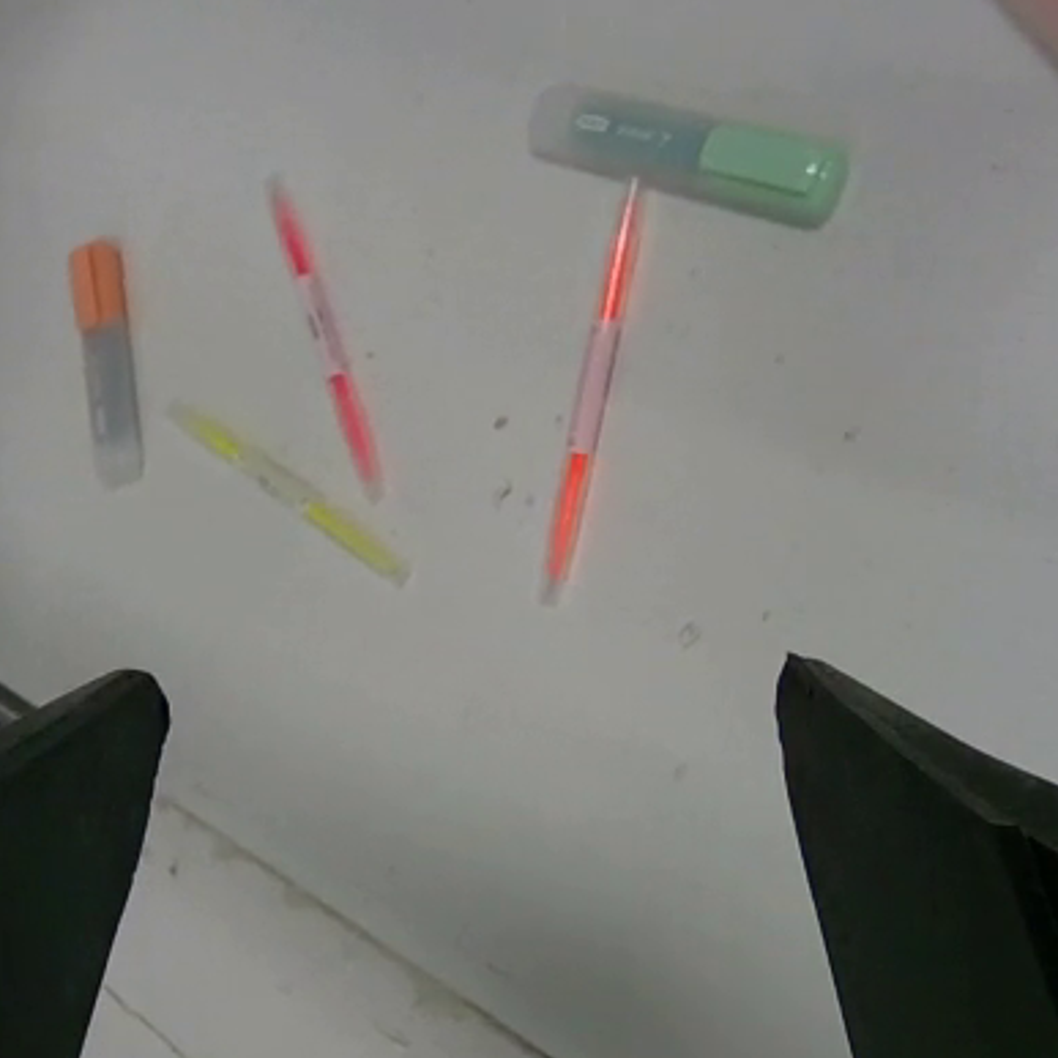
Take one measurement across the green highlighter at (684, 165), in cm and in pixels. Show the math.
Real size: about 2.6 cm
Opposite edges: (678, 193), (697, 116)
Size in the image = sqrt((697 - 678)^2 + (193 - 116)^2) = 79 px
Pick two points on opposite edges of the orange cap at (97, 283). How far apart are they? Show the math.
Real size: about 4.1 cm
Opposite edges: (93, 242), (102, 324)
Size in the image = sqrt((102 - 93)^2 + (324 - 242)^2) = 82 px
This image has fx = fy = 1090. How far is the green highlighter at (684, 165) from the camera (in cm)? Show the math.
Distance from the camera = focal length * real size / size in the image = 1090 * 2.6 / 79 = 35.9 cm
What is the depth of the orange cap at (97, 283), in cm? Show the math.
Distance from the camera = focal length * real size / size in the image = 1090 * 4.1 / 82 = 54.5 cm
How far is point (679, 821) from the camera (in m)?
0.364
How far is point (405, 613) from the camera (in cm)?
42.5
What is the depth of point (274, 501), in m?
0.461
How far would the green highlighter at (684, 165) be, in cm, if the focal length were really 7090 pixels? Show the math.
Distance from the camera = focal length * real size / size in the image = 7090 * 2.6 / 79 = 233.3 cm
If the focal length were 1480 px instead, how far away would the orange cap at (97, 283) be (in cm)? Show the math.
Distance from the camera = focal length * real size / size in the image = 1480 * 4.1 / 82 = 74.0 cm
